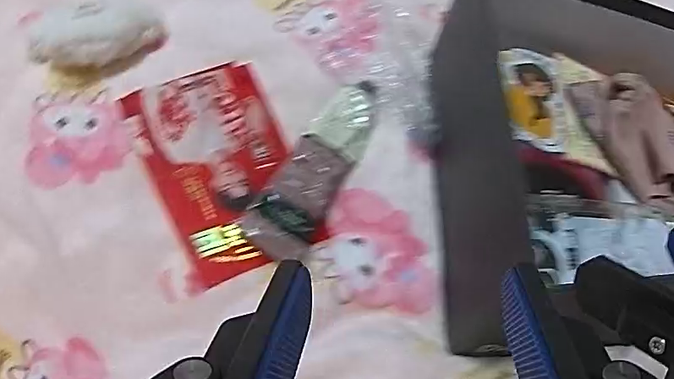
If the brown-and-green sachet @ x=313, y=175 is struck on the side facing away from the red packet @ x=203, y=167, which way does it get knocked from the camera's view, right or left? Left.
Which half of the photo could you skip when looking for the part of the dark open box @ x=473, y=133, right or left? Left.
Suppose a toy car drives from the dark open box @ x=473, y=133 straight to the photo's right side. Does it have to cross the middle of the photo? No.
